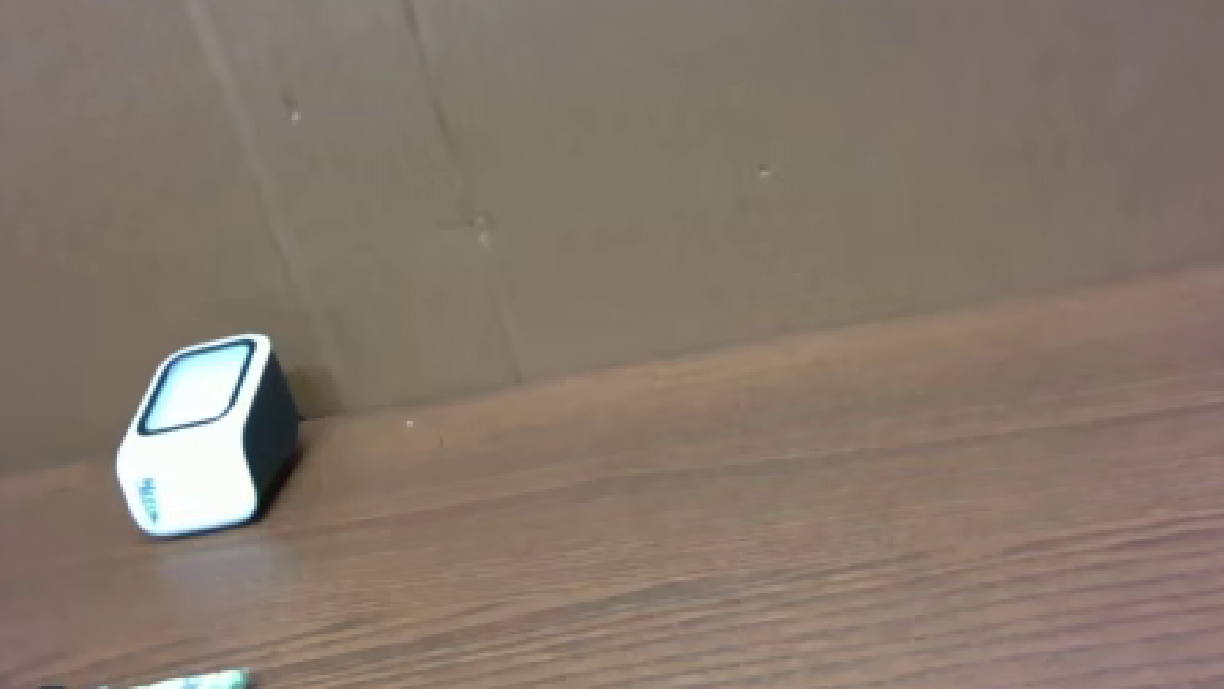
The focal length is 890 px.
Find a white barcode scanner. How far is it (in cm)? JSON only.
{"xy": [211, 444], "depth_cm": 54.8}
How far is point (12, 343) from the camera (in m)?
0.725
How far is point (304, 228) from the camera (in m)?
0.634
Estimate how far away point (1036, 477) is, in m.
0.407
